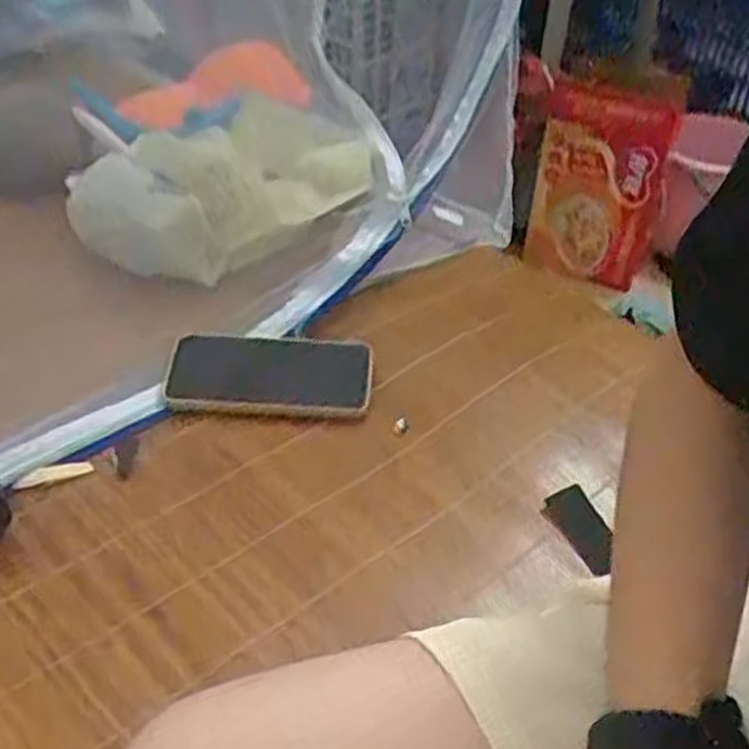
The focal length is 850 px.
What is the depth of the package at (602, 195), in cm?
129.9
